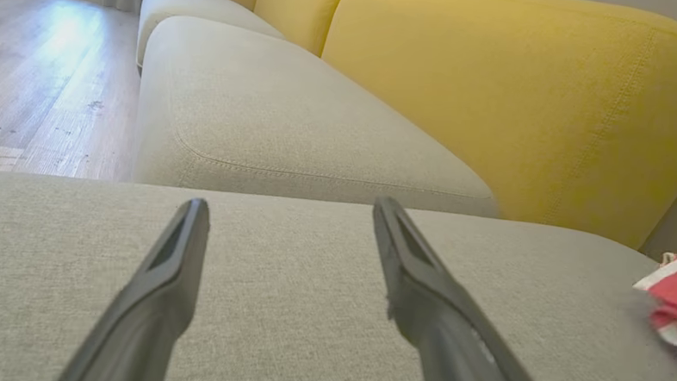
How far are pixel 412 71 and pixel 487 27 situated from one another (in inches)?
8.99

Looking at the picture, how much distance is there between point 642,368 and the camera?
0.30 meters

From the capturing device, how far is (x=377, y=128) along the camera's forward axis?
0.75 meters

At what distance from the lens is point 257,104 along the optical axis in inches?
25.40

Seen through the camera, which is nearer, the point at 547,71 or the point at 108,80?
the point at 547,71

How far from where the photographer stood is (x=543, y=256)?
1.448ft

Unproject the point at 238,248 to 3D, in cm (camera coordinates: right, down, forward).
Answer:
(-6.6, 3.8, 27.1)

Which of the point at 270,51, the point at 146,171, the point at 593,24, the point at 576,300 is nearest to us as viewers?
the point at 576,300

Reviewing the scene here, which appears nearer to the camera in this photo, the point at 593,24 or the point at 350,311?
the point at 350,311

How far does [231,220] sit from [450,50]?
806 millimetres

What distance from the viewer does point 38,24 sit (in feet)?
6.47

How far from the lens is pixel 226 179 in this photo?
0.50 meters

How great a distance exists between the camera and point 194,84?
2.222 feet

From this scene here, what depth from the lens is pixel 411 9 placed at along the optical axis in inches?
44.36

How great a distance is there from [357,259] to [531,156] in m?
0.55

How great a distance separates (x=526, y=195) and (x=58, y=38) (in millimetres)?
2141

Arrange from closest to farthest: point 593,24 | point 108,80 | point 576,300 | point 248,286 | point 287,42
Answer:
point 248,286 → point 576,300 → point 593,24 → point 287,42 → point 108,80

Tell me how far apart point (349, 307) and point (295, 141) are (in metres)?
0.36

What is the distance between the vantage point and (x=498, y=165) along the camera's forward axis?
802 millimetres

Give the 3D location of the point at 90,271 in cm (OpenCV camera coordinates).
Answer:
(-12.9, 4.3, 20.7)

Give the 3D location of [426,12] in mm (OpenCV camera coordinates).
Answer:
(218, -444, 1066)

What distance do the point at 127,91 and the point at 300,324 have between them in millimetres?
1578

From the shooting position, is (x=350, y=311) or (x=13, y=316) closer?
(x=13, y=316)
